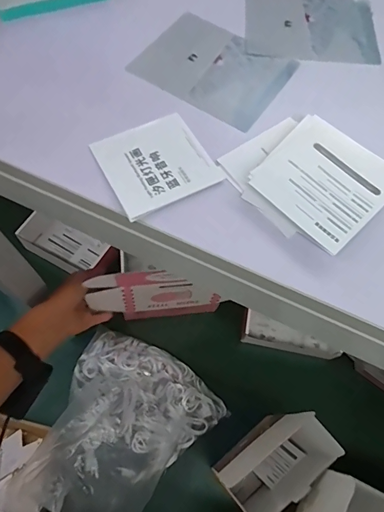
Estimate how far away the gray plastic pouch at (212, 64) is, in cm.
29.3
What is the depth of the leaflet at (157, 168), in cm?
25.4
